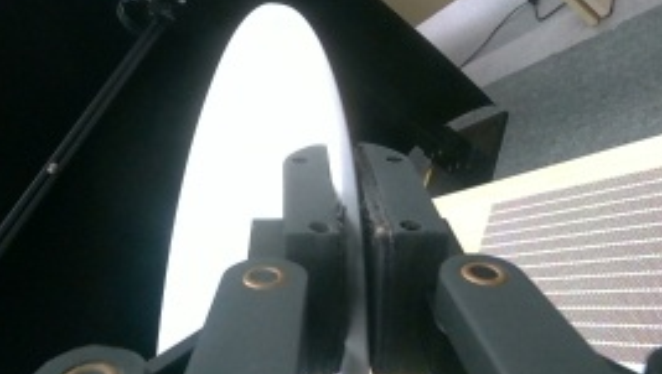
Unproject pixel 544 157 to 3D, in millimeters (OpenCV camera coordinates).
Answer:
(579, -84, 1511)

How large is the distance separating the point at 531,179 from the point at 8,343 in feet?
3.62

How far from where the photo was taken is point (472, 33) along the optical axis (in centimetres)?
230.6

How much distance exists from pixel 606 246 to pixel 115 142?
1.17 m

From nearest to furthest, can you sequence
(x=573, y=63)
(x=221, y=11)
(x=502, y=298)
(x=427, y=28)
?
(x=502, y=298) < (x=221, y=11) < (x=573, y=63) < (x=427, y=28)

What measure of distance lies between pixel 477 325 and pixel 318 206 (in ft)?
0.10

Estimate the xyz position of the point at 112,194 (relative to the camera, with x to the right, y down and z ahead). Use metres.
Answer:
(-0.533, 0.018, 1.284)

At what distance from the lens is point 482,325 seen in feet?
0.21

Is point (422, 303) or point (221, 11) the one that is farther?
point (221, 11)

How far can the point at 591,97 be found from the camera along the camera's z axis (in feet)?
4.88

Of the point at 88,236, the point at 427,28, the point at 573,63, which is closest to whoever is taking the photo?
the point at 88,236

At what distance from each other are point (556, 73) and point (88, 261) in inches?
56.35

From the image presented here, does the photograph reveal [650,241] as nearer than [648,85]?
Yes

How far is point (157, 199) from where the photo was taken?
1.34 m

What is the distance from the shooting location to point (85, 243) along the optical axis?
4.046ft

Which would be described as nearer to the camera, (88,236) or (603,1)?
(88,236)

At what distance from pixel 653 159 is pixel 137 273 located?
114.0 cm

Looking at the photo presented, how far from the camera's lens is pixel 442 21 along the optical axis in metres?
2.64

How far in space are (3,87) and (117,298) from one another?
562mm

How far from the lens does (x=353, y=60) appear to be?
156.2 cm

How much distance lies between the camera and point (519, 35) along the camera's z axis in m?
1.98

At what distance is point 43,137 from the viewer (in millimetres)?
1221

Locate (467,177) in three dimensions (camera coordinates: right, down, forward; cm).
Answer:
(42.5, -3.4, 173.1)
